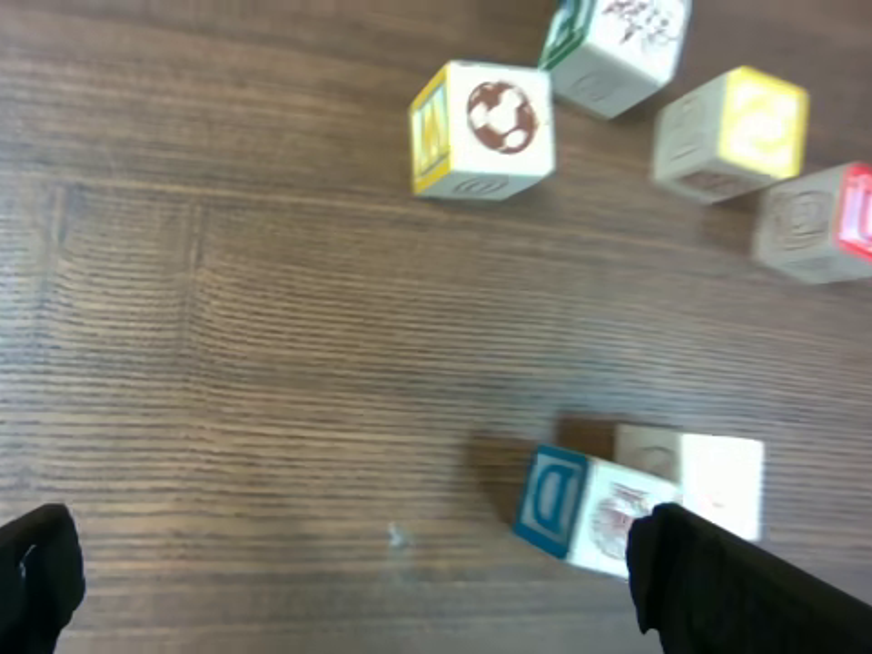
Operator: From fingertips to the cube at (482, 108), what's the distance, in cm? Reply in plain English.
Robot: Measured at the fingertips, my distance to the cube at (482, 108) is 11.6 cm.
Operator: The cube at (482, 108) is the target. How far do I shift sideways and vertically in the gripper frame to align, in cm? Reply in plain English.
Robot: To center the cube at (482, 108) on the tool axis, the gripper moves 3.2 cm right and 5.6 cm up.
